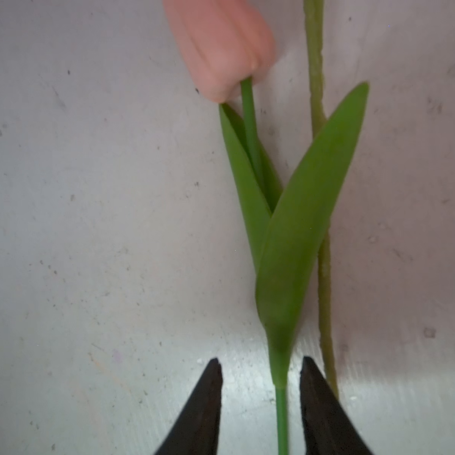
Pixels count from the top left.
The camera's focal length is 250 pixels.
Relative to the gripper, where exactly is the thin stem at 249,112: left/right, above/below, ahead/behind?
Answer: left: 0.5 cm; up: 8.1 cm; forward: 4.9 cm
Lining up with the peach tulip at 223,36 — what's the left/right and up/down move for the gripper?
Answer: left: 1.3 cm; up: 10.4 cm
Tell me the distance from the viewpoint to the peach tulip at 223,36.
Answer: 9.0 cm
